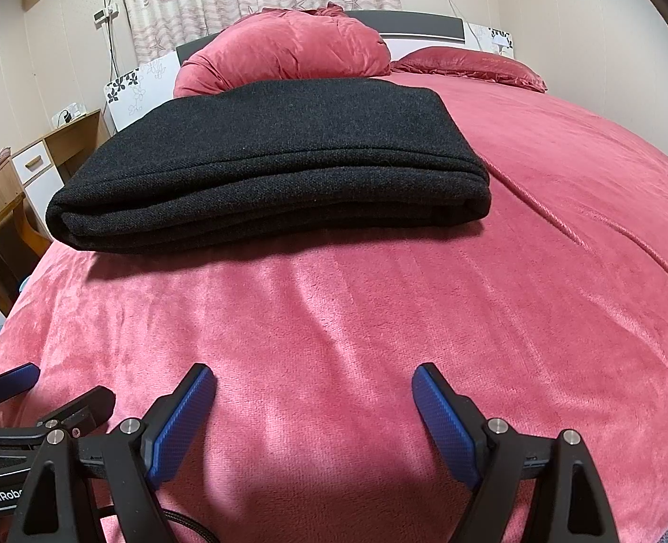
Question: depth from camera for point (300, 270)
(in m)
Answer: It's about 0.164 metres away.

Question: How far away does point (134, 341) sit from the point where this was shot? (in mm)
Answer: Somewhere near 139 millimetres.

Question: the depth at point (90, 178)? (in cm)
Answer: Point (90, 178) sits about 13.6 centimetres away.

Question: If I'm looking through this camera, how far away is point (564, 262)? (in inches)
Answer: 5.7 inches, roughly.

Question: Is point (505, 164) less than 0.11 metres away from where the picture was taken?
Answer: no

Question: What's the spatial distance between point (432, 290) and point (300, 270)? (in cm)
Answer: About 7.3 centimetres apart.

